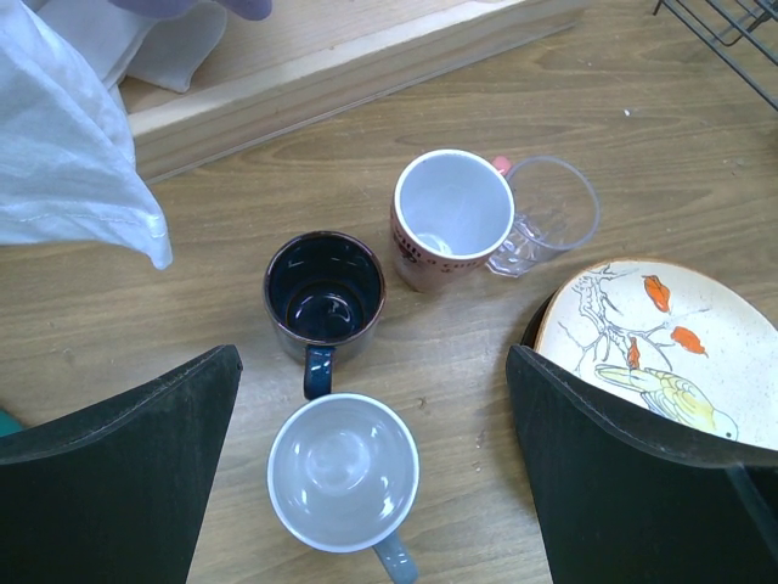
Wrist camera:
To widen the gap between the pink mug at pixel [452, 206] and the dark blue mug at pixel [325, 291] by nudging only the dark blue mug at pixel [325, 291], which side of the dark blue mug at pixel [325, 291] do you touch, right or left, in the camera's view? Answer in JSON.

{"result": "right"}

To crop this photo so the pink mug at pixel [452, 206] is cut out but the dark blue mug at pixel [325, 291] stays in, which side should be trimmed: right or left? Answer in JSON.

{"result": "right"}

